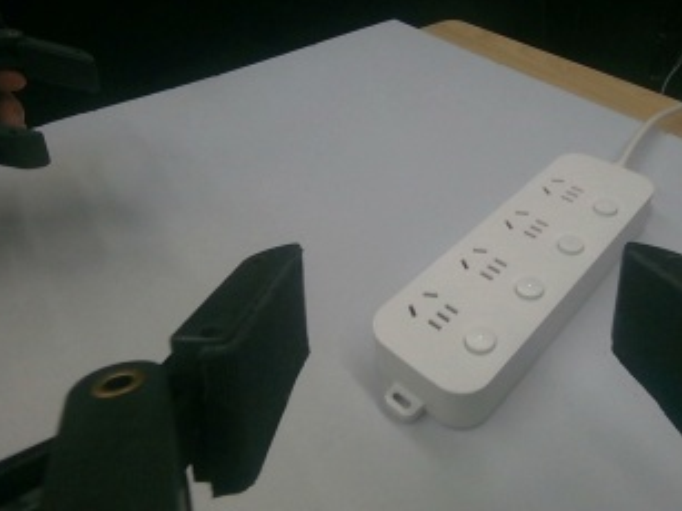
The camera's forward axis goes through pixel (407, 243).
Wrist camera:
[request] The camera defines the axes x right, y up, z backward. What's the position of the power strip relative to it in millimeters?
[reply] [27, -40, -231]
[request] Where is the round button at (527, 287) located with respect to the camera? Answer as x, y, z in millimeters, with axes x right, y up, z backward.
[reply] [61, -22, -246]
